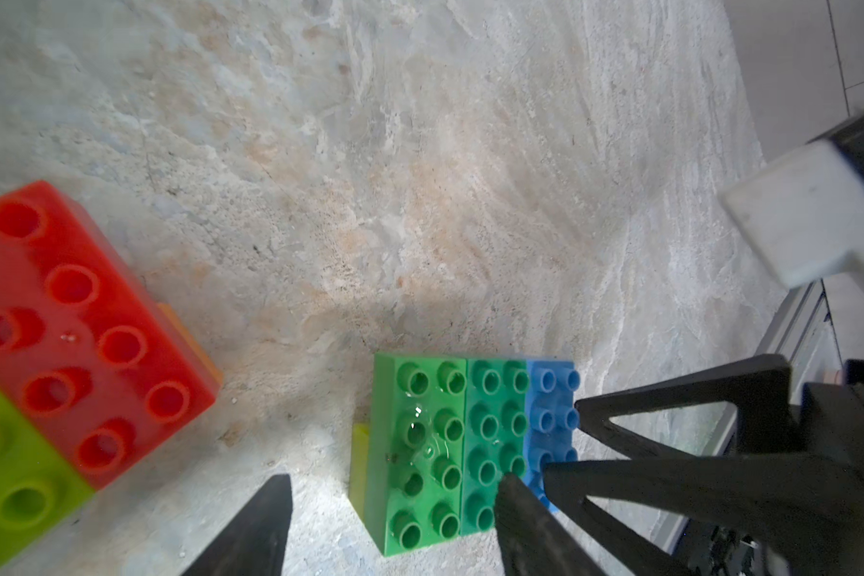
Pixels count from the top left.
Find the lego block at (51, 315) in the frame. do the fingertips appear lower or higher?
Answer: The fingertips are lower in the frame.
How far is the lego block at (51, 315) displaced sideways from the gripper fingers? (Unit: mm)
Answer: Best guess: 76 mm to the left.
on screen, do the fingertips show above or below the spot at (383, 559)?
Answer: In the frame, the fingertips are above the spot at (383, 559).
